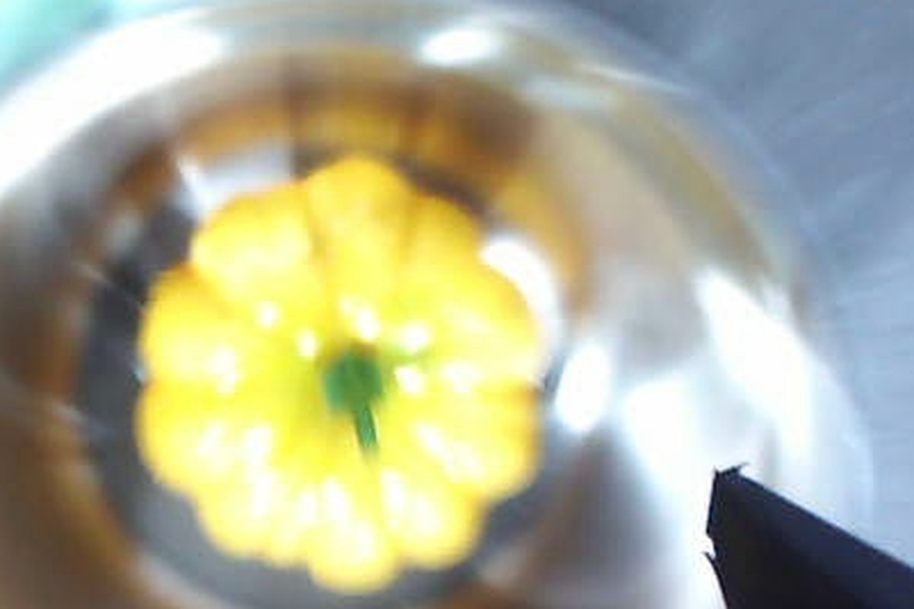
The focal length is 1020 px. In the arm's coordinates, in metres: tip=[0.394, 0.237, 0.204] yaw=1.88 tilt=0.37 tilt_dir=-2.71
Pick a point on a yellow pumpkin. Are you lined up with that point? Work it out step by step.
Yellow pumpkin: pixel (345, 379)
Going straight down, the gripper lands at: (345, 419)
Offset right in the image: about 0.000 m
Offset up in the image: about 0.009 m
Image right, in the arm's axes = (cos(yaw), sin(yaw)) = (cos(1.88), sin(1.88)) = (-0.304, 0.953)
Image up, in the arm's axes = (-sin(yaw), cos(yaw)) = (-0.953, -0.304)
Move = offset right * image right + offset up * image up = 0.000 * (-0.304, 0.953) + 0.009 * (-0.953, -0.304) = (-0.009, -0.003) m
Goal = tip + move = (0.394, 0.237) + (-0.009, -0.003) = (0.385, 0.234) m
Length of the move = sqrt((-0.009)^2 + (-0.003)^2) = 0.009 m
Lined up (within 0.02 m)? 0.009 < 0.02, so yes
